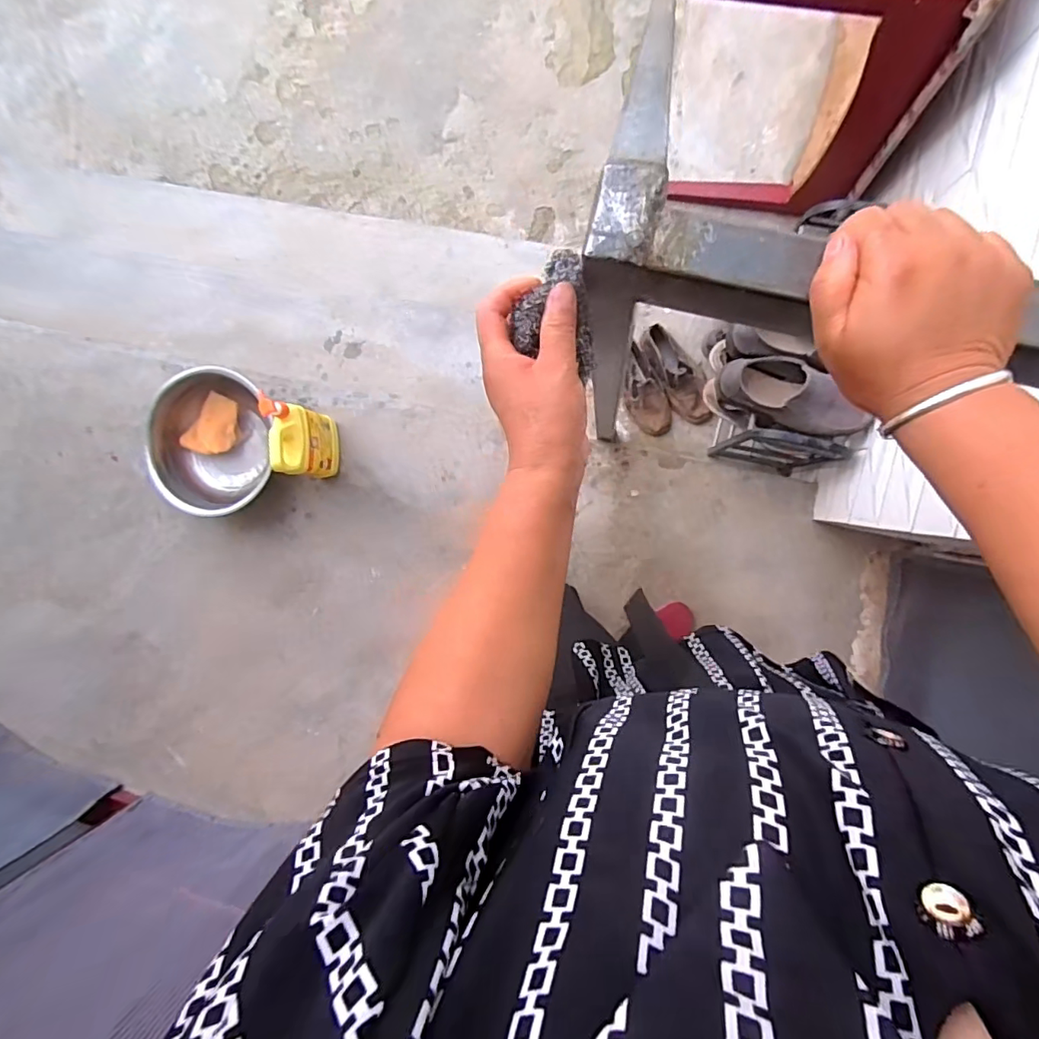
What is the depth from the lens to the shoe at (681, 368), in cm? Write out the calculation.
Edges: (654, 323), (703, 424)
Actual size across the view: about 27.9 cm
Size in pixels = sqrt((703 - 654)^2 + (424 - 323)^2) = 112 px
Focal length: about 530 px
Depth = focal length * actual size / size in pixels = 530 * 27.9 / 112 = 132.0 cm
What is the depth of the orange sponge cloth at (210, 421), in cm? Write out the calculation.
Edges: (233, 399), (197, 454)
Actual size across the view: about 16.0 cm
Size in pixels = sqrt((233 - 197)^2 + (454 - 399)^2) = 66 px
Depth = focal length * actual size / size in pixels = 530 * 16.0 / 66 = 128.5 cm
